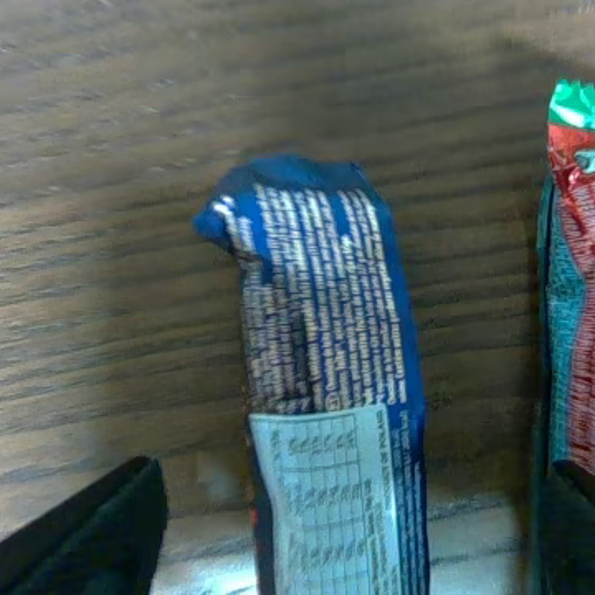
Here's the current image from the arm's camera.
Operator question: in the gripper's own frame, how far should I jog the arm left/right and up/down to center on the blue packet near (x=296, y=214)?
left: 7mm; up: 47mm
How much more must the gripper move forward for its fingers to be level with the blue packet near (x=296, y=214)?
12mm
